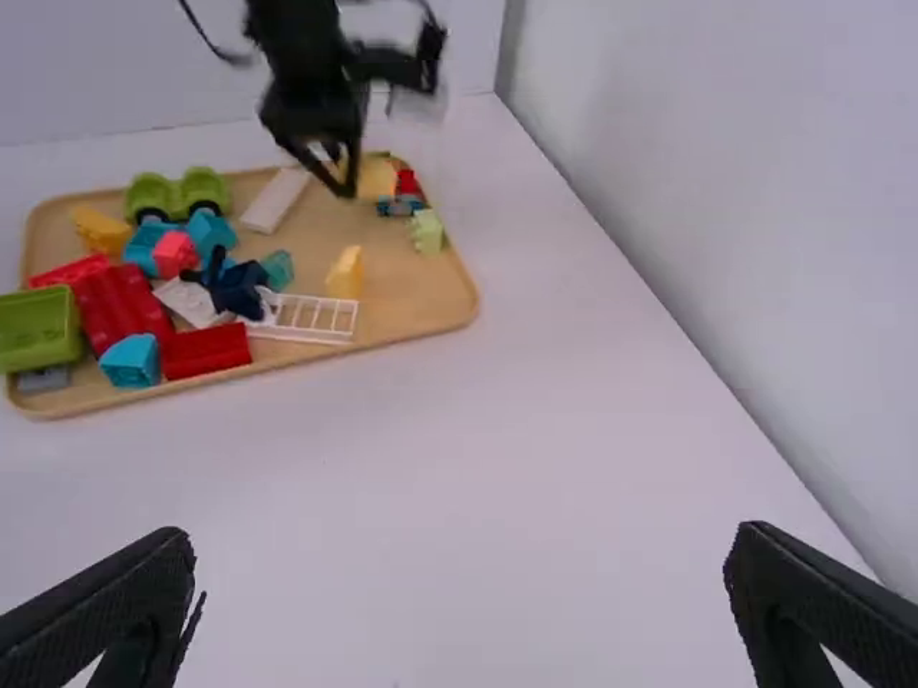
> Cutting the photo along a vertical line between the pale yellow block at (x=346, y=275) and the turquoise angled block at (x=129, y=364), which half, right or left, would the turquoise angled block at (x=129, y=364) end up in?
left
> From the camera's perspective, should a hand pushing the turquoise angled block at (x=129, y=364) sideways toward the gripper start on its left or right side?
left
> Would a small leftward shift of the gripper, as seen by the wrist camera, take it toward or away from the pale yellow block at (x=346, y=275)?
toward
